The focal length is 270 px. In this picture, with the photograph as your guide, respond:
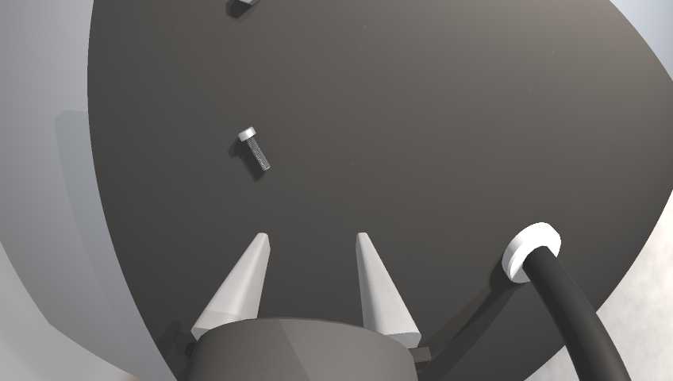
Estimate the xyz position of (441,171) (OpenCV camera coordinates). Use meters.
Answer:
(0.103, -0.019, 0.252)

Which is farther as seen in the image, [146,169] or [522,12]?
[146,169]

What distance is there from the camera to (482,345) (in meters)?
0.406

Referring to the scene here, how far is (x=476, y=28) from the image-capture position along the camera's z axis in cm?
18.8

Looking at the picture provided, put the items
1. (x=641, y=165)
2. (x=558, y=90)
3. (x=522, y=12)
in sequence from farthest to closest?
(x=641, y=165) > (x=558, y=90) > (x=522, y=12)

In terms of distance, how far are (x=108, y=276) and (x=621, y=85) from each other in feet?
8.969

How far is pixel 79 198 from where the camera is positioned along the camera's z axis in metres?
1.247

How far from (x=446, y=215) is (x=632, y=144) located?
33.0cm

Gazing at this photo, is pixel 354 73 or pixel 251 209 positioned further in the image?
pixel 251 209

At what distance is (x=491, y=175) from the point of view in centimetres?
25.2

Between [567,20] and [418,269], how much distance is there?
1.109 ft

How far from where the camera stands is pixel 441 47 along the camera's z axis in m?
0.199

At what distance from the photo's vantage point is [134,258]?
0.321m

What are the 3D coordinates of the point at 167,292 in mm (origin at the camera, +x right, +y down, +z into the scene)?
(-267, 161, 350)

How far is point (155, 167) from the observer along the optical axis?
25.5cm

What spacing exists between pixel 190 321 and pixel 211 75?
1.300 feet

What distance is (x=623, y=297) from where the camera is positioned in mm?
335

